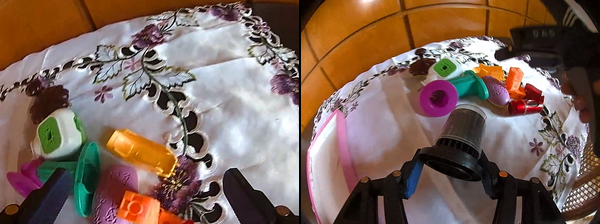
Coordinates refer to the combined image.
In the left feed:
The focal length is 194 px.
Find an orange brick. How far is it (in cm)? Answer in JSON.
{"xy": [140, 210], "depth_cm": 11.5}
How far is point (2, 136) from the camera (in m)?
0.255
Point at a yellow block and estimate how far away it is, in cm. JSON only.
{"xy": [141, 153], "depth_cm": 17.8}
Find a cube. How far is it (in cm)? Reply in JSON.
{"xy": [58, 134], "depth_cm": 18.3}
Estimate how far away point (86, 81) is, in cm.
27.6
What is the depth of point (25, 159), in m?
0.221
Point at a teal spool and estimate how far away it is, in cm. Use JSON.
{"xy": [86, 178], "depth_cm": 16.7}
